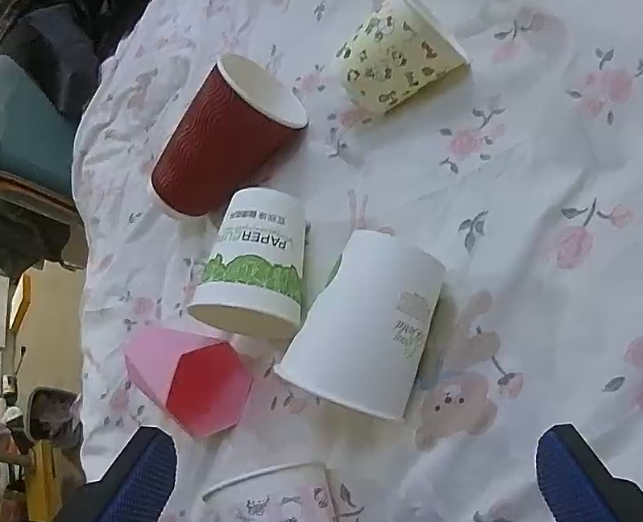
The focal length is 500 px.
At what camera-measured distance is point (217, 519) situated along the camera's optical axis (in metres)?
0.226

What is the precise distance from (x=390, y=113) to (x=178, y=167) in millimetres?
168

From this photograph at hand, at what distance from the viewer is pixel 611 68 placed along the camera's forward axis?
0.221 meters

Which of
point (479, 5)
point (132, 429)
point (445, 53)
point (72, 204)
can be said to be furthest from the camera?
point (72, 204)

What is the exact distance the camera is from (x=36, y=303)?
7.168ft

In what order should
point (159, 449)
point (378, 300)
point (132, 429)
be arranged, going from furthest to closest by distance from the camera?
point (132, 429) → point (378, 300) → point (159, 449)

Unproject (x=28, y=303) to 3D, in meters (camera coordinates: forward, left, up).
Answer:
(2.282, 1.546, -0.194)

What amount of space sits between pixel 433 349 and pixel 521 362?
47mm

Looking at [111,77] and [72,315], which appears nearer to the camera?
[111,77]

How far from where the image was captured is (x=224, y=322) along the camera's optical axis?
1.025 feet

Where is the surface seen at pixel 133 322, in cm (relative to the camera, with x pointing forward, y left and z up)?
(43.3, 17.4, -5.4)

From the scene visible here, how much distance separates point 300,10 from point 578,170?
1.120 ft

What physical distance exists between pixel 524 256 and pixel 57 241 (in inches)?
39.54

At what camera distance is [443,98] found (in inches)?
11.80

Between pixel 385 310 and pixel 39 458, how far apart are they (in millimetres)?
1624

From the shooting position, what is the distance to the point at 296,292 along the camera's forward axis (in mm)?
299

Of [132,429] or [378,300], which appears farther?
[132,429]

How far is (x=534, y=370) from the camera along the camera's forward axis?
20.8 centimetres

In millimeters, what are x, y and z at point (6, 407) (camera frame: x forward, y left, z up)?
(2100, 1634, -710)

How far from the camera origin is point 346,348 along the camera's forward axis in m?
0.219

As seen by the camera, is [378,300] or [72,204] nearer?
[378,300]

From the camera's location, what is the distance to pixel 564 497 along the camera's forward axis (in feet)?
0.292

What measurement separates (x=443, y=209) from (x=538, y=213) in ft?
0.188
